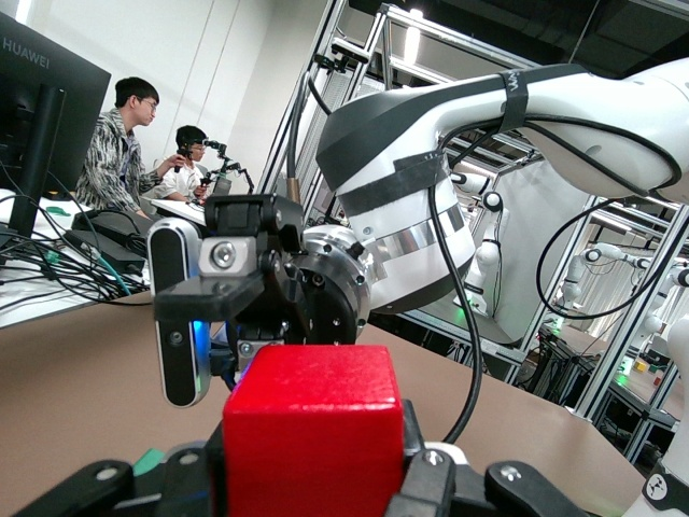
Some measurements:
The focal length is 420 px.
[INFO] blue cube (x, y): blue cube not found
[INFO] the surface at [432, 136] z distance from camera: 33.8cm
